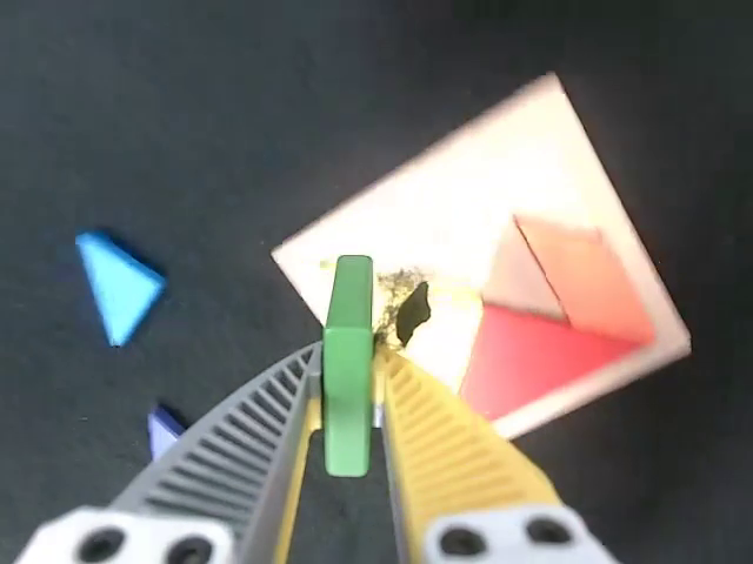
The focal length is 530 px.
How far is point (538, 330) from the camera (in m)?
0.209
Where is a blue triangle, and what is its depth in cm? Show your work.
Pixel: (126, 287)
Edge pixels: (93, 292), (155, 271)
Span in the image = √((155 - 93)² + (292 - 271)²) = 65 px
Real span ≈ 2.7 cm
Depth = focal length · real span / span in the image = 530 · 2.7 / 65 = 22.0 cm
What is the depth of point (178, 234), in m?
0.206
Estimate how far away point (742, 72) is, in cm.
17.8
